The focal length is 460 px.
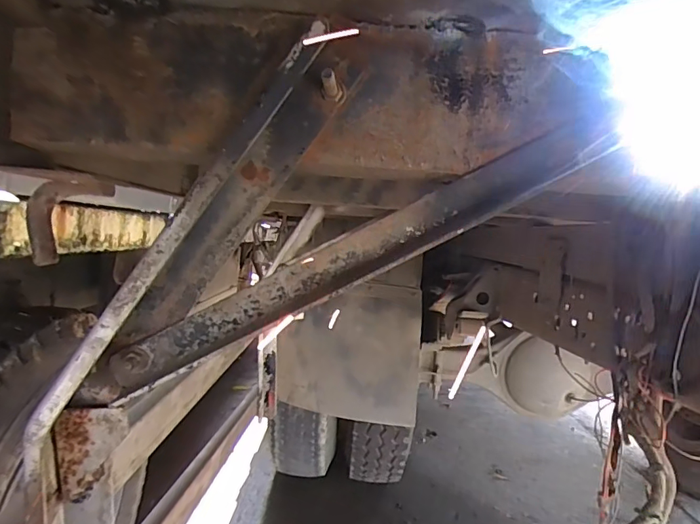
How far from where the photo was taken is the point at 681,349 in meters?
0.551

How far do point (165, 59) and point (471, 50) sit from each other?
212mm

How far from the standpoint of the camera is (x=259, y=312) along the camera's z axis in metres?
0.327

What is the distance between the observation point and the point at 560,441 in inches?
89.39

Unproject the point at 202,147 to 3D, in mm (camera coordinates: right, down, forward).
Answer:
(-103, -80, 322)

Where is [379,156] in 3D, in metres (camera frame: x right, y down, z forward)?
(0.021, -0.075, 0.325)

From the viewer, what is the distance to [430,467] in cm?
204.7

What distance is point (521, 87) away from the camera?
0.322 meters

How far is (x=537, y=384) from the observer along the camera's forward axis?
1756 millimetres

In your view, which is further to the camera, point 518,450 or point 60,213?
point 518,450

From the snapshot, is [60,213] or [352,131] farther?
[60,213]

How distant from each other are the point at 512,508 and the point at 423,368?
0.565 meters

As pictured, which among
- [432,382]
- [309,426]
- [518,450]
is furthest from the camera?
[518,450]

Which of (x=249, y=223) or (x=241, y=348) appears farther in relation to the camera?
(x=241, y=348)

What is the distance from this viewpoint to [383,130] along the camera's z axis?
32.4cm

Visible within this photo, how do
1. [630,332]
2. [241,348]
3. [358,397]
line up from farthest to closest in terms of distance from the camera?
[358,397] > [241,348] > [630,332]

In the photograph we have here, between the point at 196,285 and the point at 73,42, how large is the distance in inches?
7.43

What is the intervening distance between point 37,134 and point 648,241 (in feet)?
2.175

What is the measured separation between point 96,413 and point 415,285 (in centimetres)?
118.4

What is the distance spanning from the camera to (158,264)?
0.291 metres

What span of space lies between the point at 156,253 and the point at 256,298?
74 mm

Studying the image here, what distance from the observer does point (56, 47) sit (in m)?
0.321

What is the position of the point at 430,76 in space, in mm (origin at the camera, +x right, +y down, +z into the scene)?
(56, -129, 322)
